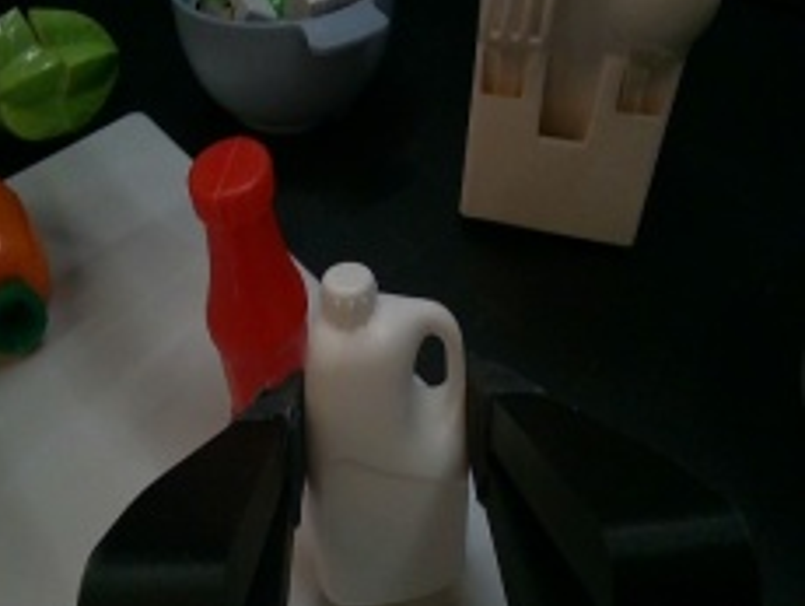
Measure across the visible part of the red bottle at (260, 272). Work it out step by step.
Physical size ≈ 2.2 cm
Endpoints: (212, 279), (295, 268)
Size in the image = √((295 − 212)² + (279 − 268)²) = 84 px
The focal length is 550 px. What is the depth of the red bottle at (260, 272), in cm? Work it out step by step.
Depth = focal length × physical size ÷ size in the image = 550 × 2.2 ÷ 84 = 14.4 cm
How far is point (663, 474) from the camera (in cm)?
8.3
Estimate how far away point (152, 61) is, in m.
0.366
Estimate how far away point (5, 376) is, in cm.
20.3
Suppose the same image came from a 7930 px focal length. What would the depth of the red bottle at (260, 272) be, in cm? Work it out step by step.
Depth = focal length × physical size ÷ size in the image = 7930 × 2.2 ÷ 84 = 207.7 cm
